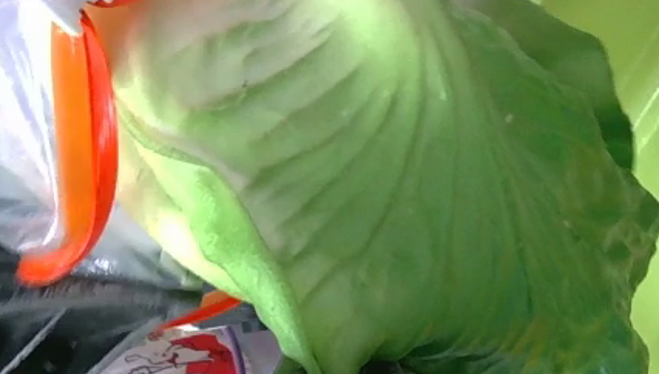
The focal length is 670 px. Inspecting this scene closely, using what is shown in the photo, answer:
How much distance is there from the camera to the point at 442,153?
119mm

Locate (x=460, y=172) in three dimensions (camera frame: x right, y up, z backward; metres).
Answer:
(0.024, 0.002, -0.121)

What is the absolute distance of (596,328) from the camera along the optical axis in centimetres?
14.3

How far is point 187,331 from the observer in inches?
30.75

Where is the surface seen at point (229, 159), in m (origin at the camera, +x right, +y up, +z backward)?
(-0.016, 0.004, -0.111)

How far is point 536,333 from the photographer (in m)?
0.132

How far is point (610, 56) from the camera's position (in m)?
0.295

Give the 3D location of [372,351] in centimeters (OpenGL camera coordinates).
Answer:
(0.7, -2.7, -10.7)

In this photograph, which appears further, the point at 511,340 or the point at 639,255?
the point at 639,255

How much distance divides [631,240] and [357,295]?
82mm

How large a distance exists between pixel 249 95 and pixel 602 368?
0.099 meters

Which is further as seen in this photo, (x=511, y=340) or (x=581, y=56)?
(x=581, y=56)

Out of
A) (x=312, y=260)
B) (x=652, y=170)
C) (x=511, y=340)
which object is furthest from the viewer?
(x=652, y=170)

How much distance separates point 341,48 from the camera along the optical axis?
11.7 centimetres

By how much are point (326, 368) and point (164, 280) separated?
8.3 centimetres

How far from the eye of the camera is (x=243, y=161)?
0.111 meters

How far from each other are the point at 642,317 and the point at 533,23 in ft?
0.750

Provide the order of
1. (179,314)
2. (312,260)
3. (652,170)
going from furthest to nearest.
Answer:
1. (652,170)
2. (179,314)
3. (312,260)

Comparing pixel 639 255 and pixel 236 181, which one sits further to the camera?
pixel 639 255

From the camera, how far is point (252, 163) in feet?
0.365

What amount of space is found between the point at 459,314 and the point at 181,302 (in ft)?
0.275

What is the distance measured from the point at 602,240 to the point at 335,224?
0.070 metres

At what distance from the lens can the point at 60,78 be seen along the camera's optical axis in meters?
0.121
